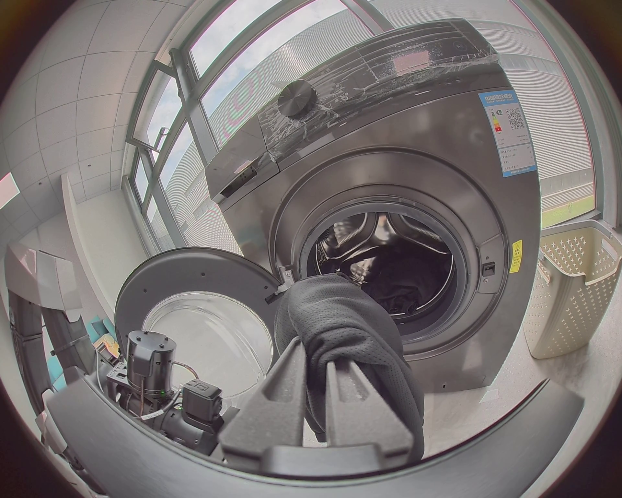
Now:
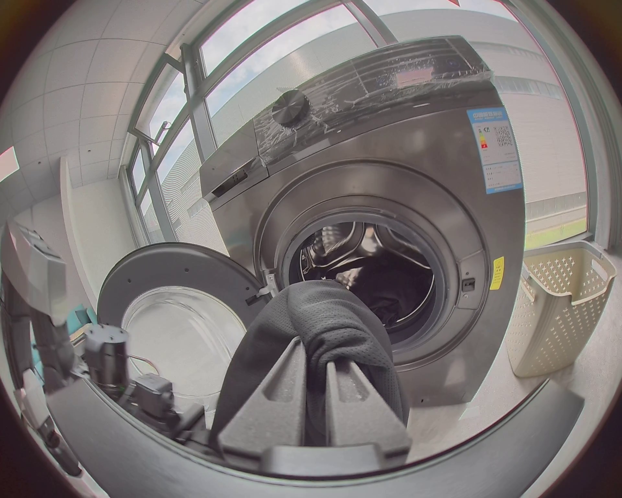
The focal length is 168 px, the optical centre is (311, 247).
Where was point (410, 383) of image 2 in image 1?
[432, 369]
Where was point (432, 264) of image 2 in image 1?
[453, 250]
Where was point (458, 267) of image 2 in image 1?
[478, 251]
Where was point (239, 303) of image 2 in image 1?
[258, 303]
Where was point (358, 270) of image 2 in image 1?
[371, 260]
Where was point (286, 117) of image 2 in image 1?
[293, 109]
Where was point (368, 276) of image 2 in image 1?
[383, 265]
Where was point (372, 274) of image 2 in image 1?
[387, 263]
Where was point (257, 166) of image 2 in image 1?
[266, 162]
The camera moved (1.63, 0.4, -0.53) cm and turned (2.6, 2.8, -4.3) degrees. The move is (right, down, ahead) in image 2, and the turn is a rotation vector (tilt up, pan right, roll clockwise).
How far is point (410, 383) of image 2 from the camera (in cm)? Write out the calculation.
In image 1: (432, 369)
Lens distortion: too large to triangulate
Estimated depth ≈ 30.9 cm
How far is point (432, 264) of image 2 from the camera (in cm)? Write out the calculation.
In image 1: (453, 250)
Lens distortion: too large to triangulate
Estimated depth ≈ 21.5 cm
